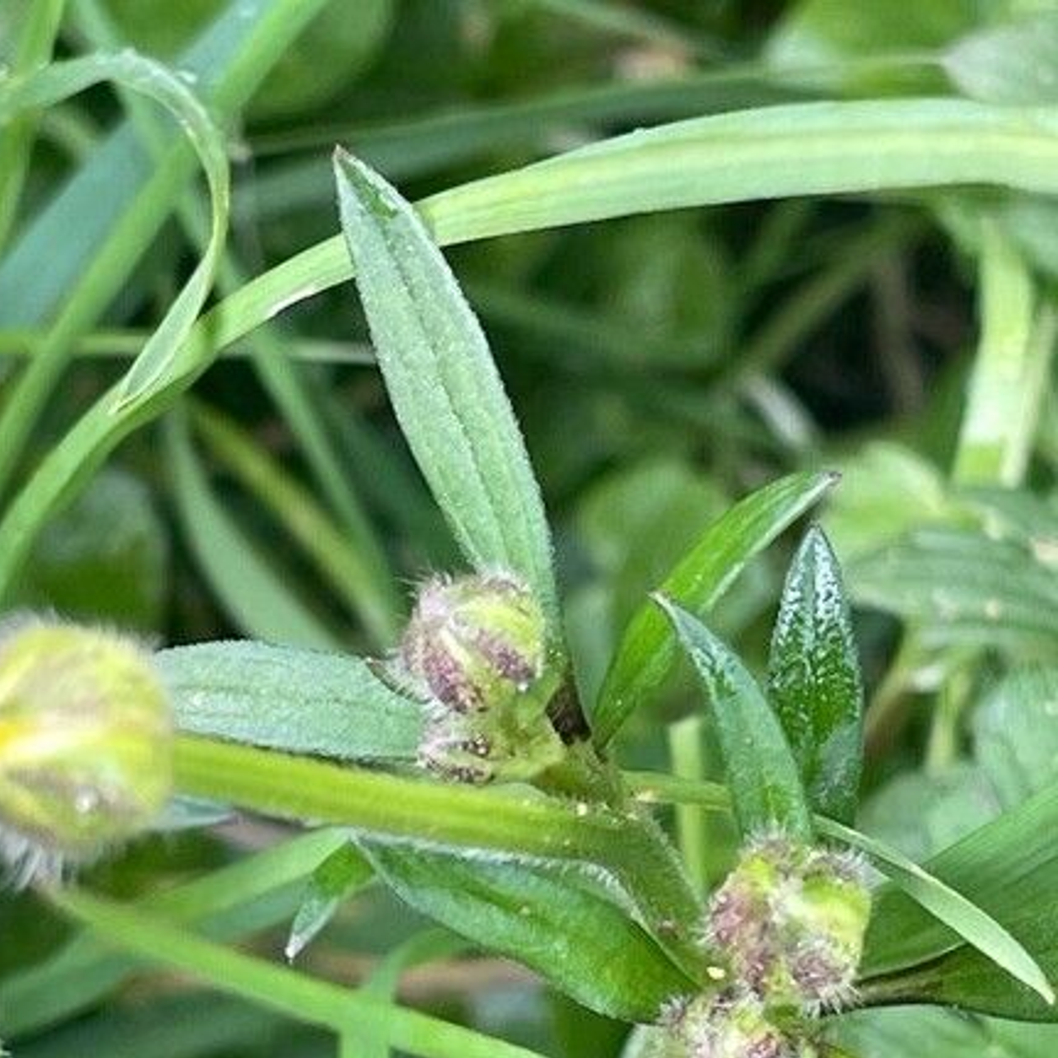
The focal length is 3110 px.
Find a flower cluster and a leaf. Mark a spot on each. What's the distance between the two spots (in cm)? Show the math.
Flower cluster: pixel (769, 978), depth ≈ 9.2 cm
Leaf: pixel (445, 384), depth ≈ 10.0 cm
Offset in the image plane ≈ 2.1 cm
Depth offset = 10.0 - 9.2 = 0.8 cm
Total distance = sqrt(offset in the image plane^2 + depth offset^2) = sqrt(2.1^2 + 0.8^2) = 2.2 cm
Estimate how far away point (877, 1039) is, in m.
0.116
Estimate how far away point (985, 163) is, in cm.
11.1
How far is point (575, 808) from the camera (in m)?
0.094
